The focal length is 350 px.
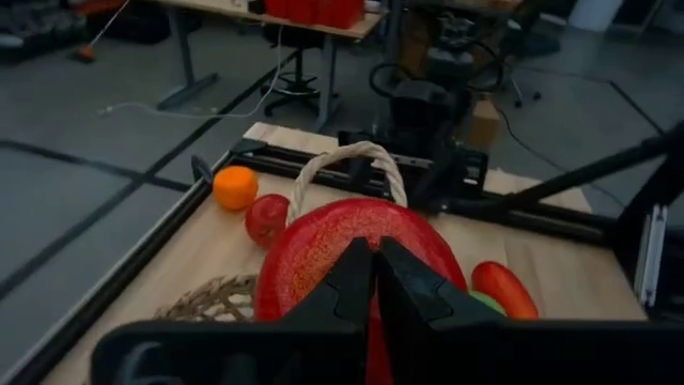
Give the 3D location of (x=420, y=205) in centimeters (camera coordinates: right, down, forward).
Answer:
(8.0, 1.0, 36.6)

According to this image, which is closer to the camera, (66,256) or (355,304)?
(355,304)

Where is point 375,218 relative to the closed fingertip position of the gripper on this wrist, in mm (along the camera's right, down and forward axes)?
(0, -11, 8)

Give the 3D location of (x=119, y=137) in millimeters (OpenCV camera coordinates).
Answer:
(-1603, -417, 2438)

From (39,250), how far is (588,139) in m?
4.037

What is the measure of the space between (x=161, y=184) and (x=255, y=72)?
2.008 metres

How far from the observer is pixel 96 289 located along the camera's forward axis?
440 mm

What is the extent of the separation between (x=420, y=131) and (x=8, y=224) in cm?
221.7

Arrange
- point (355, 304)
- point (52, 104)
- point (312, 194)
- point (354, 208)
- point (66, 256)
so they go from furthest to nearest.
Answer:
point (52, 104), point (66, 256), point (312, 194), point (354, 208), point (355, 304)

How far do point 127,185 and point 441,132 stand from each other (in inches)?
85.28

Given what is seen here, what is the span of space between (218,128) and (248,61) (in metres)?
1.532

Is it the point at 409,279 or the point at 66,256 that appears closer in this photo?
the point at 409,279

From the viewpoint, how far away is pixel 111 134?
96.96 inches

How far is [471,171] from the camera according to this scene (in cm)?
40.0

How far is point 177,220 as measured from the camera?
55.2 cm

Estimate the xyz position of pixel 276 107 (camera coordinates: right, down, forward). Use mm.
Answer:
(-604, -782, 3055)

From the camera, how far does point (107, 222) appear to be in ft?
5.922

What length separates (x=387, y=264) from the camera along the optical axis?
85 millimetres

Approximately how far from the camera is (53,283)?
58.59 inches

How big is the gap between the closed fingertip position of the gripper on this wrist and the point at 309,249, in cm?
2.1

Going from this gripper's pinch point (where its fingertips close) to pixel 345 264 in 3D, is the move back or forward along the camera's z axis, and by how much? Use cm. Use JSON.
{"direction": "back", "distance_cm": 2.7}

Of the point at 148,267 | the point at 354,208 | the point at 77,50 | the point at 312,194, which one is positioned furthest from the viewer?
the point at 77,50

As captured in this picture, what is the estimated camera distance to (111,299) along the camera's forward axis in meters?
0.441

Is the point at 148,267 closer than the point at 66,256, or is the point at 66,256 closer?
the point at 148,267

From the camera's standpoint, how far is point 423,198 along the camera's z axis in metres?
0.366

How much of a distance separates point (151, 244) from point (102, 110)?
2.825 m

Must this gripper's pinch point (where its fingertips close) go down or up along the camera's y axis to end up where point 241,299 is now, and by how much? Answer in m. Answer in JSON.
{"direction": "down", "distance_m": 0.075}
